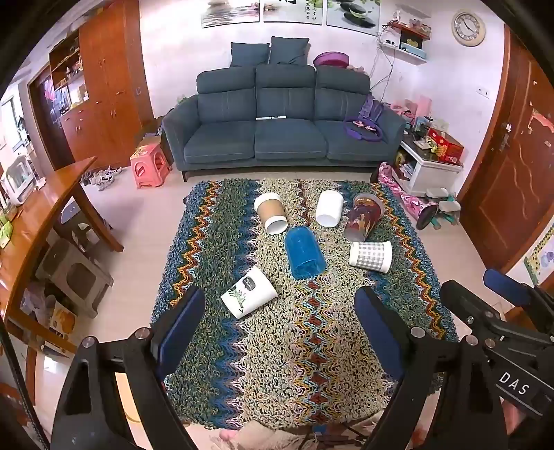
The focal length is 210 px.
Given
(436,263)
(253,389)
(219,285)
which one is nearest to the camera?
(253,389)

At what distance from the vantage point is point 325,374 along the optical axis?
291 mm

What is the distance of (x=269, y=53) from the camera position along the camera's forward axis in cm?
146.2

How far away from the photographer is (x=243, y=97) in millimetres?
1671

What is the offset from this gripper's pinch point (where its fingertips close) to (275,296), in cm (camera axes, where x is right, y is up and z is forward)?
(-0.4, -7.9, 23.0)

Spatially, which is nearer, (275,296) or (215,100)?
(275,296)

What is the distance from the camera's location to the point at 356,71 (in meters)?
1.559

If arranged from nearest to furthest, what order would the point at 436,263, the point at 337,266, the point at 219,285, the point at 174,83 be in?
the point at 219,285 → the point at 337,266 → the point at 436,263 → the point at 174,83

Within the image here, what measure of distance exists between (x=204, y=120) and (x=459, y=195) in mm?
2500

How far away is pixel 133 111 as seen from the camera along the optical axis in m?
1.543

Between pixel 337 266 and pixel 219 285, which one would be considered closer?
pixel 219 285

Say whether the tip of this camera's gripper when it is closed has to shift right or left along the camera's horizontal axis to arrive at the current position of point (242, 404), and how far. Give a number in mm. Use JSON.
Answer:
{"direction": "left", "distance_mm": 57}

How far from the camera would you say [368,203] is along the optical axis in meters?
0.473

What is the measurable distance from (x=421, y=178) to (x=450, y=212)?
1.393ft

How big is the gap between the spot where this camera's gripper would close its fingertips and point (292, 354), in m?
0.257

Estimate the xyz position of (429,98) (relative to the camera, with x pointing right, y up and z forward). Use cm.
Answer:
(163.3, 144.1, 151.9)

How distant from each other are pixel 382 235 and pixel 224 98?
1.865m

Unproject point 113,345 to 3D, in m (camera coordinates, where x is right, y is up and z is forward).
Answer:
(-0.070, -0.049, 0.061)

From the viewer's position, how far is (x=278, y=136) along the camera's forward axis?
1.547 m

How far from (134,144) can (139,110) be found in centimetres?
39.0

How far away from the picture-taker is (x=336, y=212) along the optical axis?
1.606 feet

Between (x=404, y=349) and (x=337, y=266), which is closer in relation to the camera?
(x=404, y=349)

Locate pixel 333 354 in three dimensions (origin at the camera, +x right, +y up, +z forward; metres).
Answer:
(0.096, -0.213, 0.316)

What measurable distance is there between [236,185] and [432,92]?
8.167ft

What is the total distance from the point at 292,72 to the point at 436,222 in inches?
71.43

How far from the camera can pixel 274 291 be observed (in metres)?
0.345

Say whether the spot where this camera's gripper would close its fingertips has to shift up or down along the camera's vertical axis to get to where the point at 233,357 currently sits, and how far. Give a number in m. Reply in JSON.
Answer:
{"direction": "down", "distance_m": 0.179}
